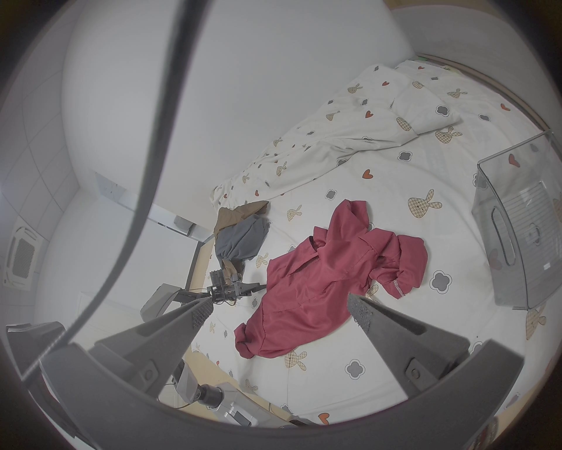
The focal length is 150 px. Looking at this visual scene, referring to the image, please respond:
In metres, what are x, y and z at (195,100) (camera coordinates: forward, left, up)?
(0.779, 0.587, 0.862)

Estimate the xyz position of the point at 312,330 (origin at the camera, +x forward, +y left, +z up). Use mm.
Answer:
(327, -79, -262)

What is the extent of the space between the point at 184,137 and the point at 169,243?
238.8 centimetres

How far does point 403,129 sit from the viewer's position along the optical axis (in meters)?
0.335

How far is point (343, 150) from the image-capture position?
0.516m

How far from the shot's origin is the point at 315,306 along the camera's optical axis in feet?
1.063

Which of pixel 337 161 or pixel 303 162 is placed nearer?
pixel 337 161

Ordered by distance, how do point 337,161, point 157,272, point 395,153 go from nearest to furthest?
point 395,153 → point 337,161 → point 157,272

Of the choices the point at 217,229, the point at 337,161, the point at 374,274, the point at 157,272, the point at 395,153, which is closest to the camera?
the point at 374,274

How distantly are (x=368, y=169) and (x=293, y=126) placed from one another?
0.729m

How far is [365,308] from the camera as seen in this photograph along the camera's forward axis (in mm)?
68

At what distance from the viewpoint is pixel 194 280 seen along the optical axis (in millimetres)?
2508

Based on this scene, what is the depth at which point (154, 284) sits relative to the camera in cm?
212.8

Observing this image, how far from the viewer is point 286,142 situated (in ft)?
2.961

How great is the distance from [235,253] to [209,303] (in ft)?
2.081

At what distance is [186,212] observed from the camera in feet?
6.408

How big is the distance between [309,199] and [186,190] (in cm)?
158.6

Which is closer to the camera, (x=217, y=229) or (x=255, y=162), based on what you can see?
(x=217, y=229)

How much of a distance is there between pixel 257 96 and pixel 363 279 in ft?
3.654

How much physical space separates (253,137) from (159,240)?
2774 millimetres

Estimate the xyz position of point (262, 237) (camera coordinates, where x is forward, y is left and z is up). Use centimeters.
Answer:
(71.9, 8.7, -6.1)

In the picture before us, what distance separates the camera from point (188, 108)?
0.821 meters
